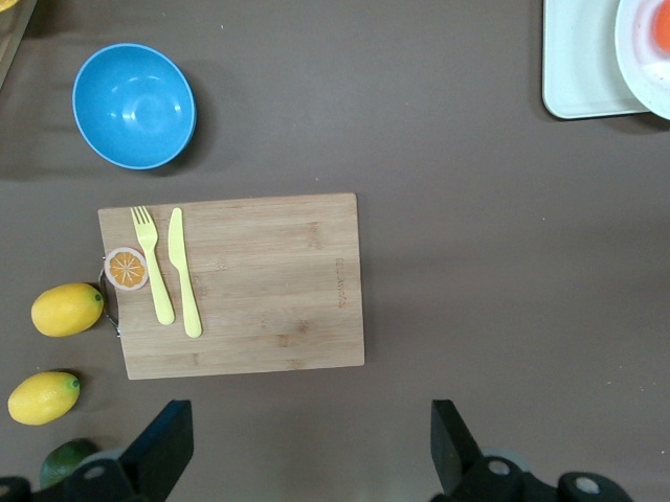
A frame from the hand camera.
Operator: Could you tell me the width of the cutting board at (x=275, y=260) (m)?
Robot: 0.324
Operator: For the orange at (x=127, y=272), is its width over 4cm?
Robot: yes
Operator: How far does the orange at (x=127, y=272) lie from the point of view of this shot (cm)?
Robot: 52.6
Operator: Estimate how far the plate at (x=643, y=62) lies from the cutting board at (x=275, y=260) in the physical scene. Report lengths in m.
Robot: 0.528
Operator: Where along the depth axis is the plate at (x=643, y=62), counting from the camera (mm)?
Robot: 506
